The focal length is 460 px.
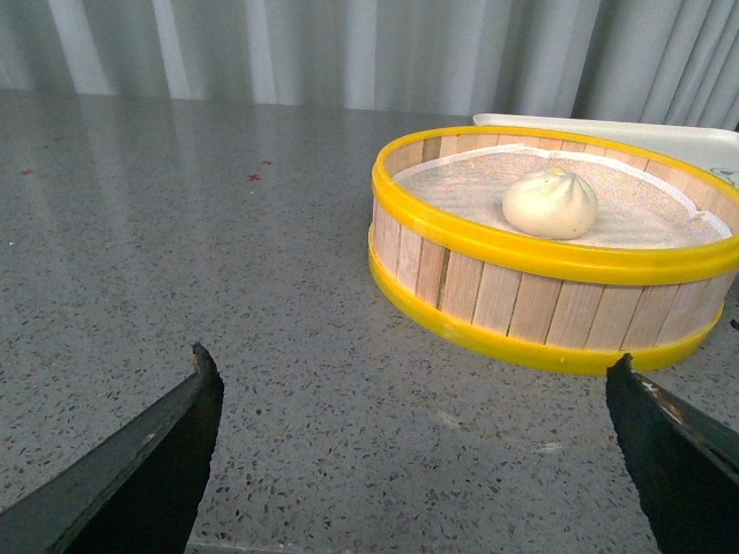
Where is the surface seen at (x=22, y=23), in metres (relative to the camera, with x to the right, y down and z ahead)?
(-0.529, -0.398, 0.700)

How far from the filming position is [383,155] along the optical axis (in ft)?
0.963

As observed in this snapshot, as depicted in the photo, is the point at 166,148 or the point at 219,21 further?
the point at 219,21

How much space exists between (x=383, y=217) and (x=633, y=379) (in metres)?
0.178

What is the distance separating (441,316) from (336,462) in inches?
3.68

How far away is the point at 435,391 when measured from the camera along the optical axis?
207 millimetres

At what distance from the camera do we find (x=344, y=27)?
670 millimetres

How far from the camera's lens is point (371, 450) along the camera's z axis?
177mm

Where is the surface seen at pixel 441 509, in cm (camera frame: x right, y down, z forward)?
(2.5, 7.8, 15.8)

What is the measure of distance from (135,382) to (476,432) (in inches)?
5.87

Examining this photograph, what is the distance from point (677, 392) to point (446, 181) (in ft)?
0.691

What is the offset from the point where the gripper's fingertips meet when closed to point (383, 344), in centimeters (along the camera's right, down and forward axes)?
(-0.3, 1.2, 13.2)

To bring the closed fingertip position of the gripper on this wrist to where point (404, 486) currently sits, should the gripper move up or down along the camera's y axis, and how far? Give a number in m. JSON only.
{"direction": "down", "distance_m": 0.054}

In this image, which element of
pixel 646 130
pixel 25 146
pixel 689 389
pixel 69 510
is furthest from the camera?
pixel 646 130

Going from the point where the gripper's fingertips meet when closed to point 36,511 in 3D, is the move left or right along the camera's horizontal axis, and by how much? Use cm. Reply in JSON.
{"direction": "left", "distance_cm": 5.4}

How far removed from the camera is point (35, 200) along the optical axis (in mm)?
374

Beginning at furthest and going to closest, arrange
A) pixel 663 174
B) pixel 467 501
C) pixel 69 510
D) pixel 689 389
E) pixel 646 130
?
pixel 646 130, pixel 663 174, pixel 689 389, pixel 467 501, pixel 69 510

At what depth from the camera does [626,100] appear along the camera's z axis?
2.244ft

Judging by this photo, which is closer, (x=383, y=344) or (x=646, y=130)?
(x=383, y=344)

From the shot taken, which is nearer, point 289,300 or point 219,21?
point 289,300

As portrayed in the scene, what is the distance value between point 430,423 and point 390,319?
0.242ft

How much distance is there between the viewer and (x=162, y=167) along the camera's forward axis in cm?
45.2

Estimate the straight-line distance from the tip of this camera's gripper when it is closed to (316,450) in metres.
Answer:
0.092

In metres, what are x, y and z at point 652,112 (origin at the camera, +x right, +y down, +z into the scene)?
(0.428, -0.259, 0.688)

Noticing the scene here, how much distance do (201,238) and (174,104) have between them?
0.497 meters

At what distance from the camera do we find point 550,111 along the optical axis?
0.698 meters

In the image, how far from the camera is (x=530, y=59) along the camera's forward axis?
26.57 inches
